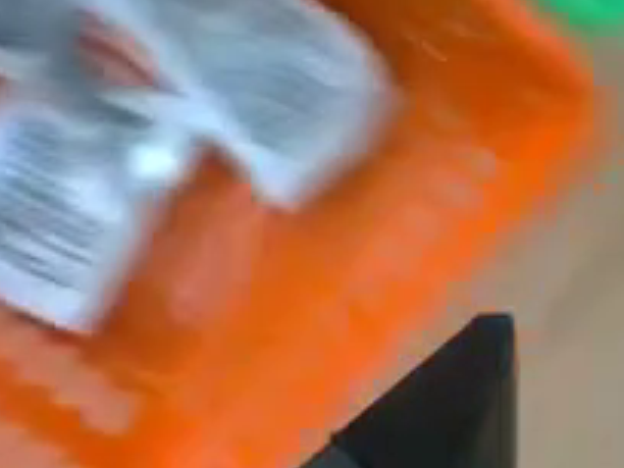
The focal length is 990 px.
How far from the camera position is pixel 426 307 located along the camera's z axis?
0.14 meters

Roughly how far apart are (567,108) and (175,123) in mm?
75

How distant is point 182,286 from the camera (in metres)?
0.20

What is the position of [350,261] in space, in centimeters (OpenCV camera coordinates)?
(0.7, 0.5, 17.3)

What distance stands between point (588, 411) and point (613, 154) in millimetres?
56

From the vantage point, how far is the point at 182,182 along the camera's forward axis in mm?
194

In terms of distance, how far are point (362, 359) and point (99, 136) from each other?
6.6 cm

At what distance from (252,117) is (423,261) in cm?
4.7

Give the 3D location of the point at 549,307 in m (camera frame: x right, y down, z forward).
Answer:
(0.049, 0.015, 0.203)

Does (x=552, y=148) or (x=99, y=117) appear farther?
(x=99, y=117)

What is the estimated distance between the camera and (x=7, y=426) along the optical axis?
0.577ft

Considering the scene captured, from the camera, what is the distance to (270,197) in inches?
7.31

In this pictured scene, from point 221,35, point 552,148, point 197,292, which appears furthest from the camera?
point 197,292

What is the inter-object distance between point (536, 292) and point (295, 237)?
51 millimetres

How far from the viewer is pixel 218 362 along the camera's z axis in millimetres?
194

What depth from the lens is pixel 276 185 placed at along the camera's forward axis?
0.18 m

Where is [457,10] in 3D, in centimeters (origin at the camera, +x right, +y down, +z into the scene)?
(2.0, -3.1, 13.6)

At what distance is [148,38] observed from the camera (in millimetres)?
178

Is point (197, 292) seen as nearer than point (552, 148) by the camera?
No

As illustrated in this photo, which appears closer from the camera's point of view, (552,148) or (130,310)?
(552,148)

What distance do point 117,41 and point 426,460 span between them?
126mm

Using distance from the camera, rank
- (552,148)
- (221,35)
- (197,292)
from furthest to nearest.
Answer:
(197,292), (221,35), (552,148)

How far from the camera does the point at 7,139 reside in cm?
18.7
